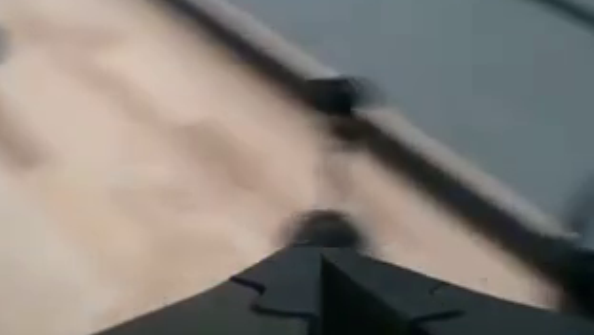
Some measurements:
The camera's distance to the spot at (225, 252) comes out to 46 cm.
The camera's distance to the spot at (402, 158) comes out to 51 cm.
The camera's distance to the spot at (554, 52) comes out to 186 cm.
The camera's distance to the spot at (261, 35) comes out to 59 cm.
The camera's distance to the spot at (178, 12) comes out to 62 cm.
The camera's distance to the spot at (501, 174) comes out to 159 cm.
